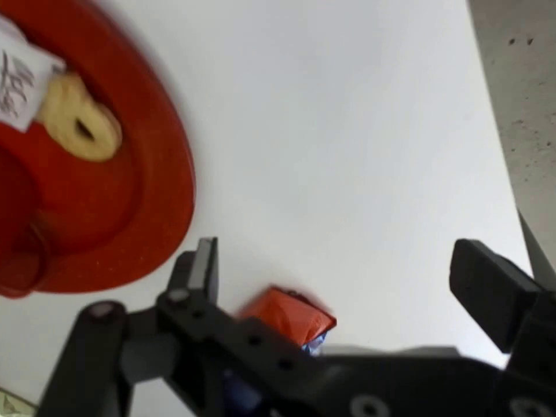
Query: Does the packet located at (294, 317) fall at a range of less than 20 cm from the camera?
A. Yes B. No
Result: B.
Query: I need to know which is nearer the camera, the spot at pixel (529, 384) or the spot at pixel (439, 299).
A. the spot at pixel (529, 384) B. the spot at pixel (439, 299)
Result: A.
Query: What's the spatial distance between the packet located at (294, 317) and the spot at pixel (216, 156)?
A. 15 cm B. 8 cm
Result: A.
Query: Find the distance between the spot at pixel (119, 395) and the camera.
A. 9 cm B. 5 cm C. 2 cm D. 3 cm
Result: A.
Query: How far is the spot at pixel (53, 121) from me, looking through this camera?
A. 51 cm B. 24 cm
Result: B.
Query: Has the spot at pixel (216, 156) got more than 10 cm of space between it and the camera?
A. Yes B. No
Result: A.
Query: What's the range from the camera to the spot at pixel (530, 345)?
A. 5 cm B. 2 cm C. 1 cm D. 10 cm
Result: D.
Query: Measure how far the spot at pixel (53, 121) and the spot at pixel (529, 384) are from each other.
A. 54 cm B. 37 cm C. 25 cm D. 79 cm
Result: C.
